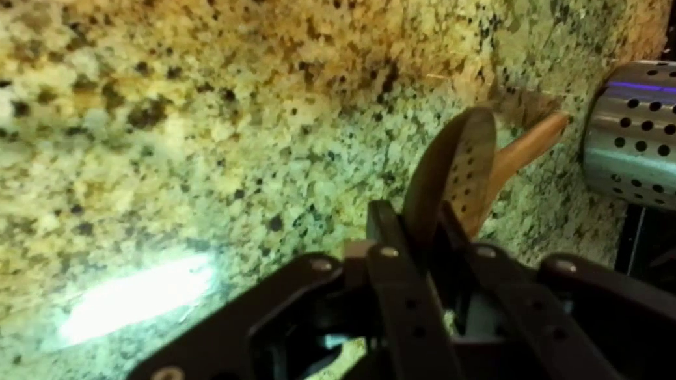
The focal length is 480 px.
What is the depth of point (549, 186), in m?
0.384
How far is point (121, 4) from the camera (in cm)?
17.0
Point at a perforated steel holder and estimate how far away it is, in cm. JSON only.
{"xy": [662, 127], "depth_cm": 34.4}
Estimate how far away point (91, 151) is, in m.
0.178
